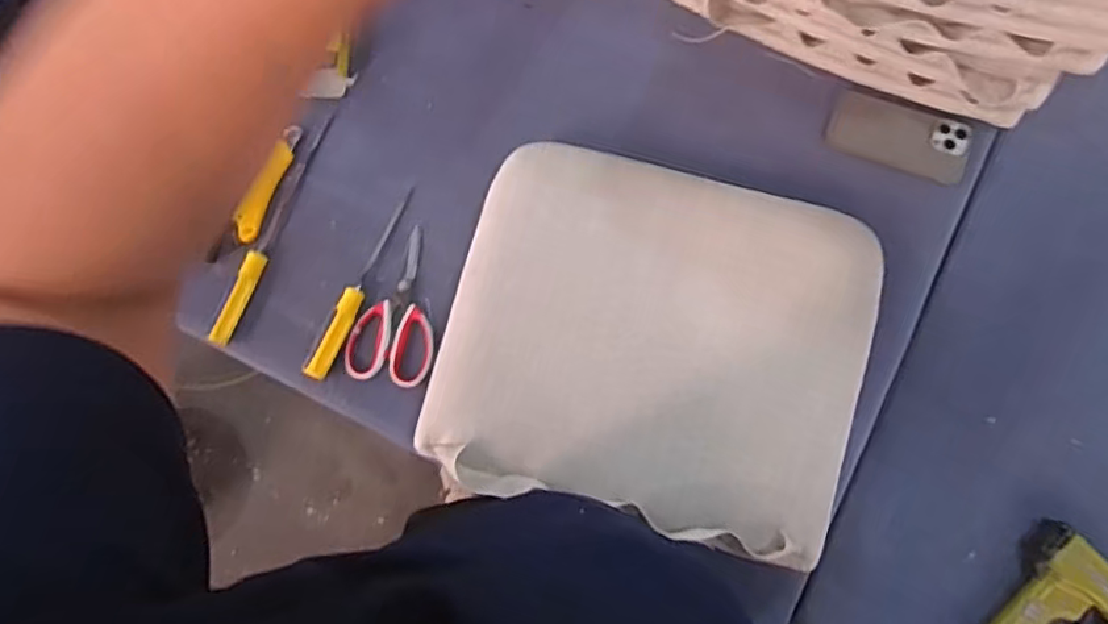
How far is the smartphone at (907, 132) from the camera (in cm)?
89.8
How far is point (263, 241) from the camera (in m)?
0.909
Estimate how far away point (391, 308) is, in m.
0.884
